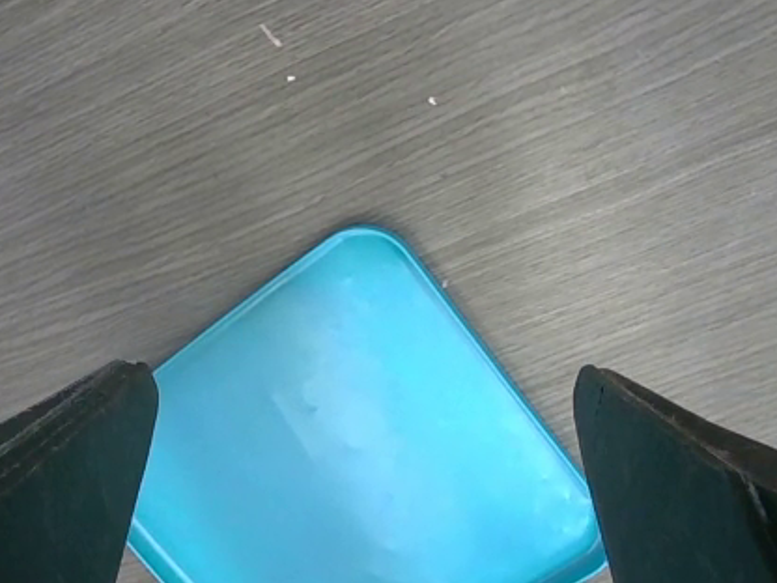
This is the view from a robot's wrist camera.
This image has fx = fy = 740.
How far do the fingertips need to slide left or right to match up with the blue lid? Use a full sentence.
Measured left/right from the fingertips, the blue lid sits 0.5cm to the left.
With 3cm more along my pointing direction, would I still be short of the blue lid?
Yes.
